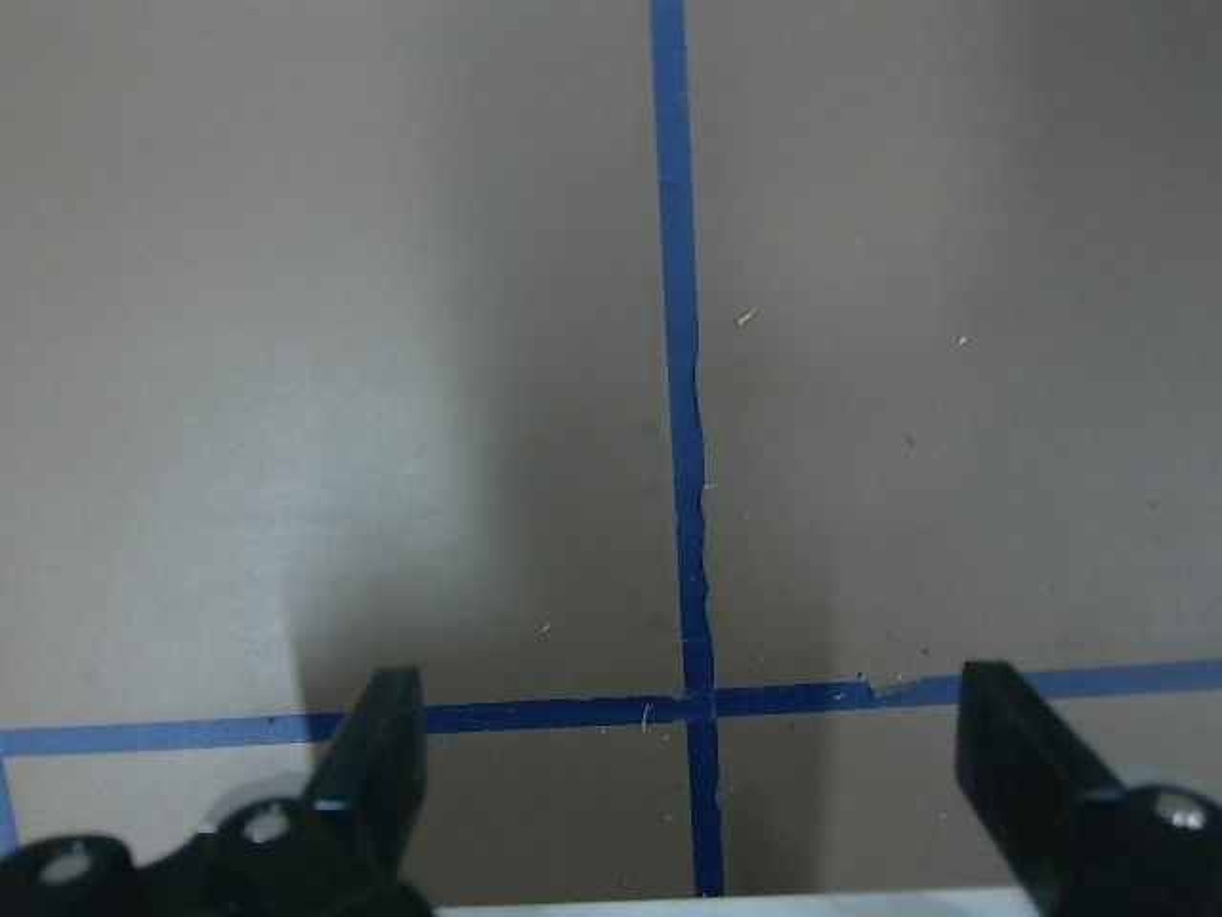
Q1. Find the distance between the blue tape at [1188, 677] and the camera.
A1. 11.2 inches.

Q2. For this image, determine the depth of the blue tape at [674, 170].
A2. 10.4 inches from the camera.

